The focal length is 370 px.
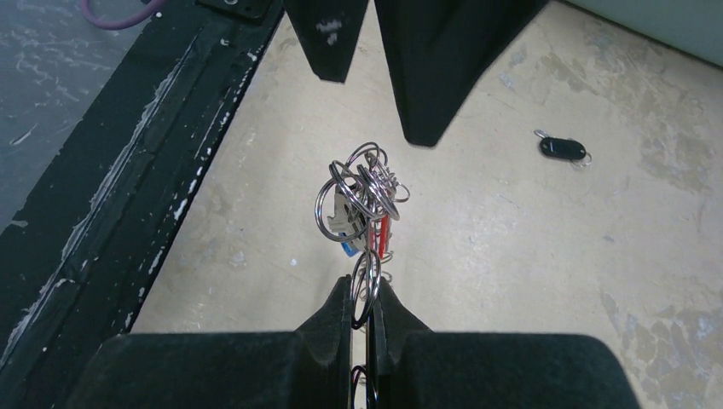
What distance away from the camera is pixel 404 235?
1.056ft

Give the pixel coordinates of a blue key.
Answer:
(347, 249)

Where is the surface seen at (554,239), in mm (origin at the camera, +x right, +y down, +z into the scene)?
(172, 27, 340)

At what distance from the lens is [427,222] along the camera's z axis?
329 mm

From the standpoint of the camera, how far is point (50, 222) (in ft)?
0.918

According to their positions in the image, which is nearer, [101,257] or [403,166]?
[101,257]

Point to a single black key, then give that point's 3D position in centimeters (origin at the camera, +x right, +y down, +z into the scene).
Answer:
(563, 149), at (19.6, -6.1, 37.1)

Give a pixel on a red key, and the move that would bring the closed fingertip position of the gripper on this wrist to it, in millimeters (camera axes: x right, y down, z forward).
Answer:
(384, 233), offset (7, -18, -24)

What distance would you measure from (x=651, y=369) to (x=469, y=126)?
0.266m

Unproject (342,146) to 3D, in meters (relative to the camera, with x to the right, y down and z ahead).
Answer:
(-0.024, -0.059, 0.345)

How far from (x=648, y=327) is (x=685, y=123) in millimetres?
248

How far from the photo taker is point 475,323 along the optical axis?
11.93 inches

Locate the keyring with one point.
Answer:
[361, 192]

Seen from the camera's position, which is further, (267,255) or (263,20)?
(263,20)

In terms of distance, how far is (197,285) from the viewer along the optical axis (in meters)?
0.285

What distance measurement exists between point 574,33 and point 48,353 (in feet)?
1.944

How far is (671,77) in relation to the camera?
1.431ft

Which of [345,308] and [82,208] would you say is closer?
[345,308]

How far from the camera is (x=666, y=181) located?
1.249 feet

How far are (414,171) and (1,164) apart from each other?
33.9cm

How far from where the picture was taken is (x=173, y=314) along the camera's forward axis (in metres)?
0.276
